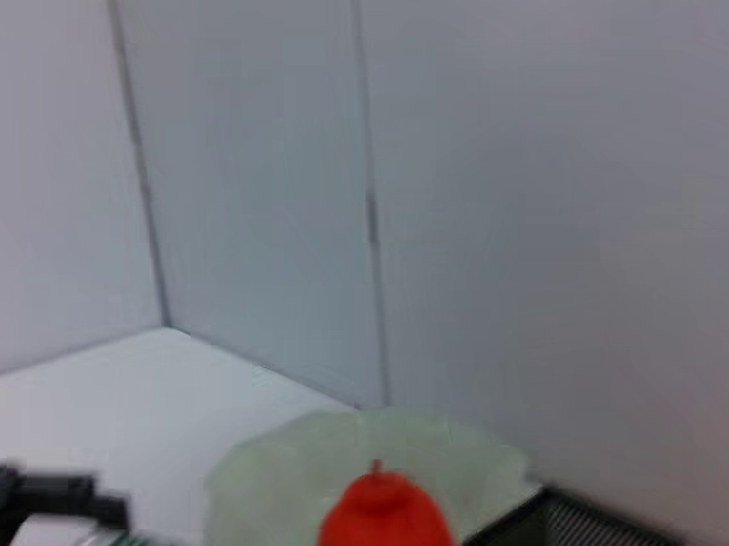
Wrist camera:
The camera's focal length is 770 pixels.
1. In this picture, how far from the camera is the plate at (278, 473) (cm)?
It's roughly 56.1 cm from the lens.
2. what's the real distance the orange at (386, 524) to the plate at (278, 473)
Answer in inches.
I get 4.9 in.
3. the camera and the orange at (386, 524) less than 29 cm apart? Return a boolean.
false
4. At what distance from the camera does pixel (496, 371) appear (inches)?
Its depth is about 23.2 in.
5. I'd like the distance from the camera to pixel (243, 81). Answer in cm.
I'd say 72.2 cm.
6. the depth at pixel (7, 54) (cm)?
The depth is 80.2 cm.
